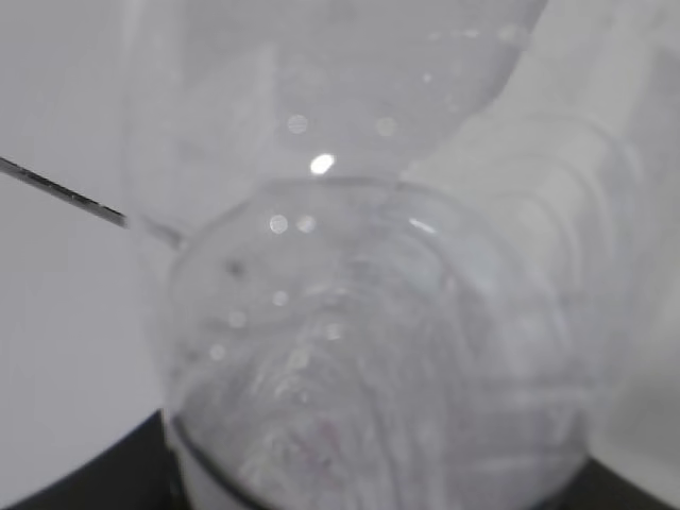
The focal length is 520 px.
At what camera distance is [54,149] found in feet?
1.08

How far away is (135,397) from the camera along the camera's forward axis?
1.207ft

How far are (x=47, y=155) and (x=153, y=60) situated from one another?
0.09 m

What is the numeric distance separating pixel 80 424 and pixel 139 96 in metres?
0.22

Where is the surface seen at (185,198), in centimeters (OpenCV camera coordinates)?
(-9.4, -2.4, 31.9)

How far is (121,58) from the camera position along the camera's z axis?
330mm

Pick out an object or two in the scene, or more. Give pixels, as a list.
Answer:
- bottle [372, 352]

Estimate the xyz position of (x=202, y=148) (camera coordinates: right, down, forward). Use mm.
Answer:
(-84, -54, 319)

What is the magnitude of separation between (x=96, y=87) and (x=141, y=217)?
0.09 metres

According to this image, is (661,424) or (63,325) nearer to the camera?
(661,424)

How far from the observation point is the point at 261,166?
1.026 feet

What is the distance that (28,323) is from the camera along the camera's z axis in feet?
1.12

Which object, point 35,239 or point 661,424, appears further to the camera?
point 35,239

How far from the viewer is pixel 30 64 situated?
0.32 m

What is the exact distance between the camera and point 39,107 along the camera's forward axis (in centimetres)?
32.3

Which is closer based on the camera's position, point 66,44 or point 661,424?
point 661,424

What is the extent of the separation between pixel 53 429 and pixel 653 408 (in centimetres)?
35.3

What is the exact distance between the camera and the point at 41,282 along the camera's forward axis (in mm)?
340
